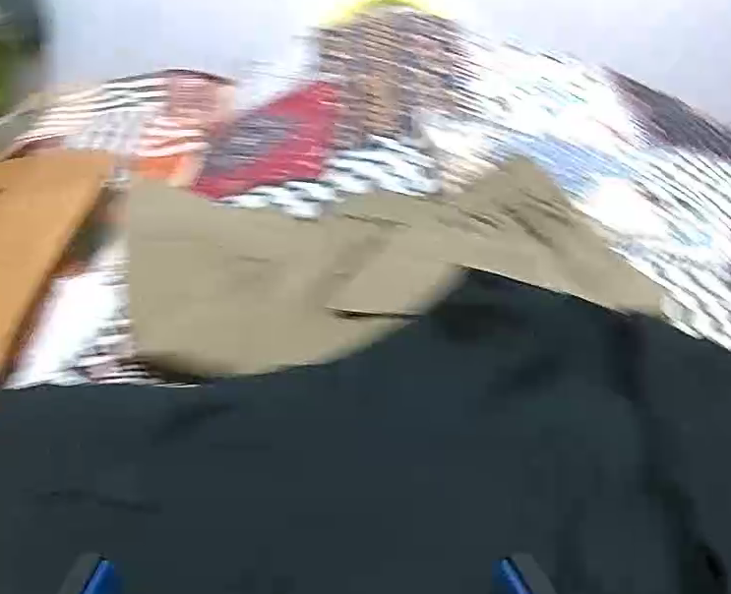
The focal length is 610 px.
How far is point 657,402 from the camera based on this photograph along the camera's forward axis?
252 millimetres

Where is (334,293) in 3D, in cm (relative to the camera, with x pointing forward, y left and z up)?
(36.6, 1.9, 0.2)

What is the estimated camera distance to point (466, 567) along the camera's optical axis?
0.20 metres

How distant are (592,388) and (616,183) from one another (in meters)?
0.26

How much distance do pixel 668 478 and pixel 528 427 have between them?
2.49 inches

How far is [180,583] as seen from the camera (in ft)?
0.67

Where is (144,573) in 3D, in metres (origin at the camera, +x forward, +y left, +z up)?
(0.206, 0.086, -0.106)

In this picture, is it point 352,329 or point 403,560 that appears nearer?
point 403,560

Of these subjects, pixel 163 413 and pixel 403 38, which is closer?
pixel 163 413

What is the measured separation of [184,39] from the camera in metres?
1.47

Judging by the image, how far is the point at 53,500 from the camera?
0.711 ft

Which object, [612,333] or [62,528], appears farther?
[612,333]

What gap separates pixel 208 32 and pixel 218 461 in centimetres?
148.1

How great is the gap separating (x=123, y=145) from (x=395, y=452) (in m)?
0.74

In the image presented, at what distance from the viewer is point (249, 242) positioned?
0.41m

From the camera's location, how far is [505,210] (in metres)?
0.42

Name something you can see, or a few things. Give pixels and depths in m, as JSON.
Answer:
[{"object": "patchwork bedspread", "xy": [648, 148], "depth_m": 0.612}]

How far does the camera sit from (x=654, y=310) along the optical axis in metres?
0.32
